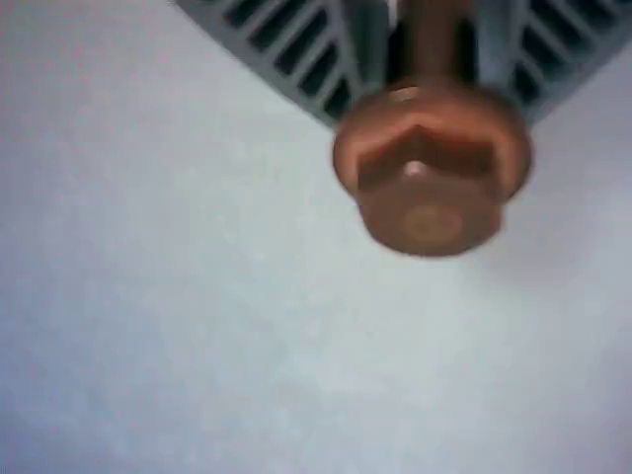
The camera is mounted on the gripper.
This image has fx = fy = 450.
> Say the depth of the point at (261, 355).
168 millimeters.
> In terms of distance from the camera, by what margin does the point at (319, 382) exceed the point at (183, 258)?
27 millimeters.
> What's the camera depth reading for the point at (158, 309)?
157 millimeters.
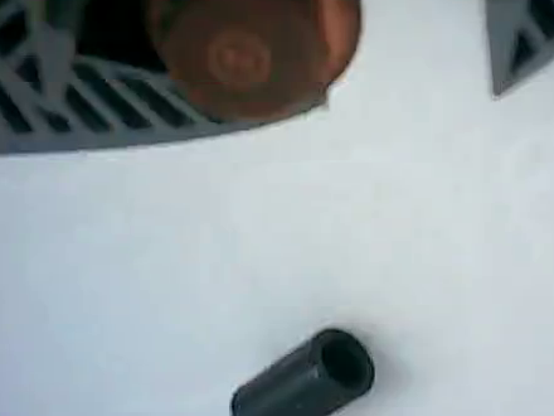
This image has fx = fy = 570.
> Say the depth of the point at (49, 405).
182 millimeters.
> What's the camera depth reading for the point at (22, 382)?
181 millimeters.
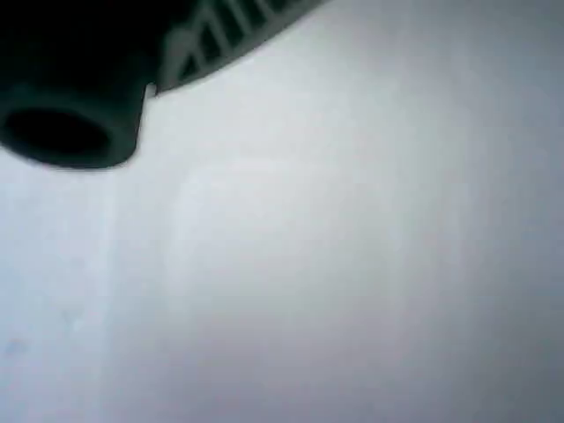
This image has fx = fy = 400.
> Say the depth of the point at (515, 368).
244 millimeters.
> What's the camera depth reading for the point at (359, 18)?
206 millimeters.
